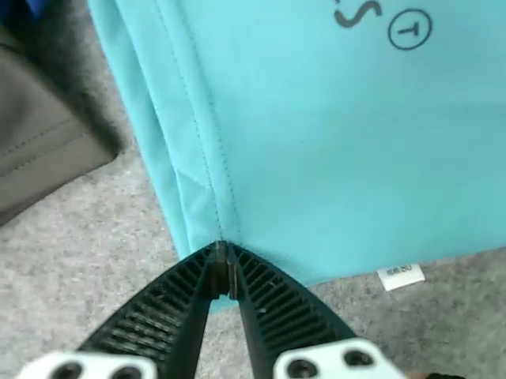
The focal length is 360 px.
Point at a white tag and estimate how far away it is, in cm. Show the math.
Position in the image: (399, 277)
Edge pixels: (381, 281), (421, 269)
Span in the image = √((421 − 381)² + (281 − 269)²) = 42 px
Real span ≈ 1.6 cm
Distance from the camera = focal length × real span / span in the image = 360 × 1.6 / 42 = 13.7 cm
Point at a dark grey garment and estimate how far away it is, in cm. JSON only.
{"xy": [39, 158], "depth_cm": 12.2}
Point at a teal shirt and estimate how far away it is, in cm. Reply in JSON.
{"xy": [316, 141], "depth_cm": 11.5}
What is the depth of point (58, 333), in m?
0.16
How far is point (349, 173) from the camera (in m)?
0.12
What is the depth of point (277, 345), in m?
0.08
